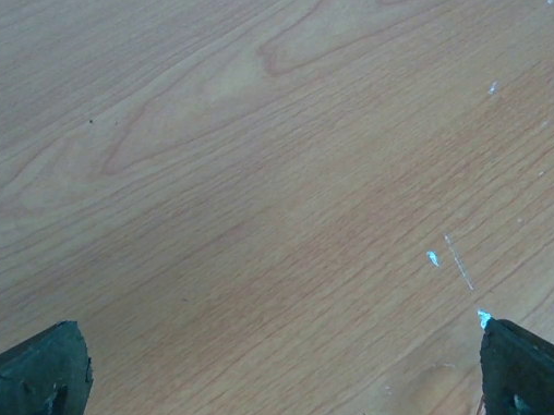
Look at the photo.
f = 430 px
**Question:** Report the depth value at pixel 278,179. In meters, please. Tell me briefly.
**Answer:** Pixel 278,179 appears at a camera distance of 0.222 m.

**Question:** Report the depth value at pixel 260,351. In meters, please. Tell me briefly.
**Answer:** Pixel 260,351 appears at a camera distance of 0.194 m.

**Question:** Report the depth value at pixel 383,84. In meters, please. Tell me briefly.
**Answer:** Pixel 383,84 appears at a camera distance of 0.246 m.

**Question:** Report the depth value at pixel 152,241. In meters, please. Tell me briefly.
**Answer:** Pixel 152,241 appears at a camera distance of 0.206 m.

